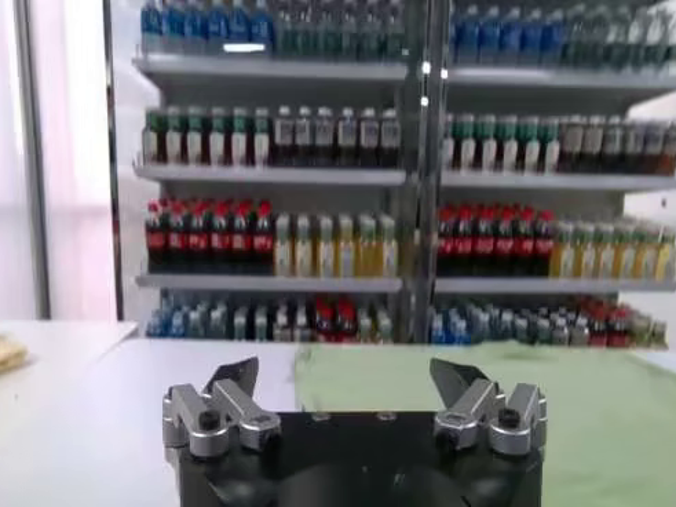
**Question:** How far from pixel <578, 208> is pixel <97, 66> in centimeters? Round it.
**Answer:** around 222 centimeters

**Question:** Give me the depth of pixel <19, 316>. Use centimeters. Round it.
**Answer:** around 208 centimeters

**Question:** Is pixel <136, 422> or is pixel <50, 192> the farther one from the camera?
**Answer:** pixel <50, 192>

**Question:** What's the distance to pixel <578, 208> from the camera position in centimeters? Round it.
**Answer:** around 193 centimeters

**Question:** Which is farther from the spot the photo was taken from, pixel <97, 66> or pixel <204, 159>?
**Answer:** pixel <97, 66>

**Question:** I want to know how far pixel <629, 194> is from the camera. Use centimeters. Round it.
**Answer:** around 192 centimeters

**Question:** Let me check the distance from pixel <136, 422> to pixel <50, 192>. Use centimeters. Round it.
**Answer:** around 203 centimeters

